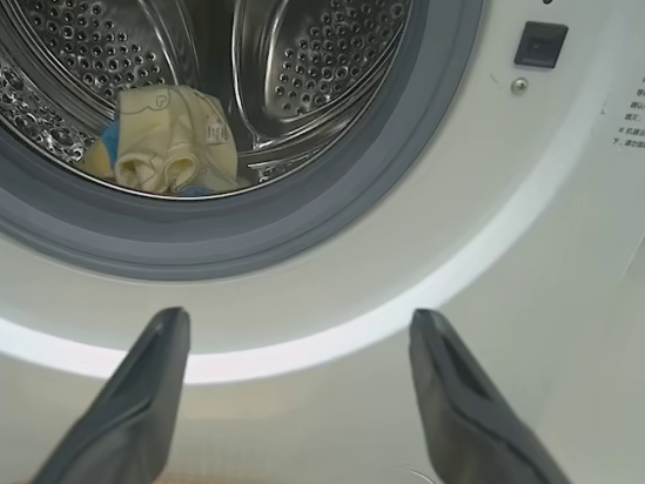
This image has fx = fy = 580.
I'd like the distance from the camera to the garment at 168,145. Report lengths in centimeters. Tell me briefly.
Roughly 44.4cm.
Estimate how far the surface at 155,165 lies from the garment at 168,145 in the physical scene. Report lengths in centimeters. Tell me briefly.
Best guess: 1.9cm.
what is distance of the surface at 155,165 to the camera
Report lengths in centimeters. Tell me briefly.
Maybe 44.1cm.
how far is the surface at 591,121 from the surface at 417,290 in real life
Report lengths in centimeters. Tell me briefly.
Looks like 14.2cm.
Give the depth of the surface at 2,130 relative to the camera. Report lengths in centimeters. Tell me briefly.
Close to 37.5cm.
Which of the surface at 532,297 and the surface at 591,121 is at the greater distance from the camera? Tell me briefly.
The surface at 532,297 is more distant.
